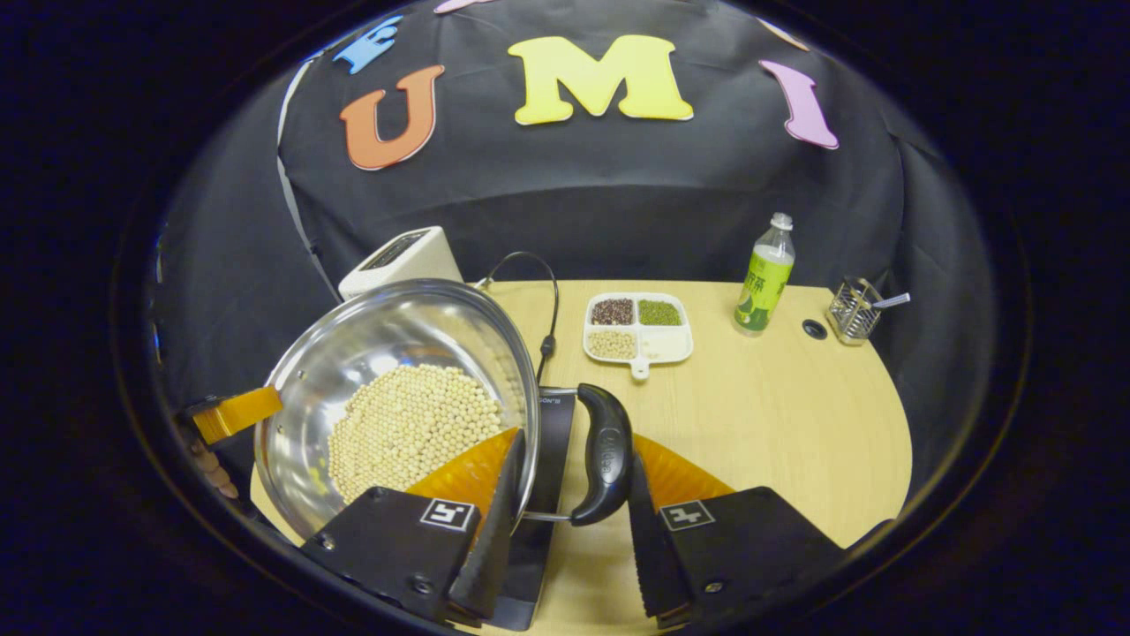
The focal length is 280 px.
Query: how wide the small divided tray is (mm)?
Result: Roughly 163 millimeters.
